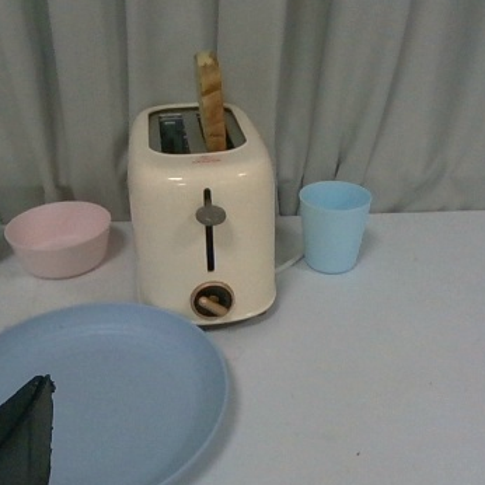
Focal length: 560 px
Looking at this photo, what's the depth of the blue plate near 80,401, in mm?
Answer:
453 millimetres.
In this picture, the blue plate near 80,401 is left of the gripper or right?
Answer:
Left.
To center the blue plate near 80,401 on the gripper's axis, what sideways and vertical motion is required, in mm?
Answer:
Left by 117 millimetres and down by 261 millimetres.
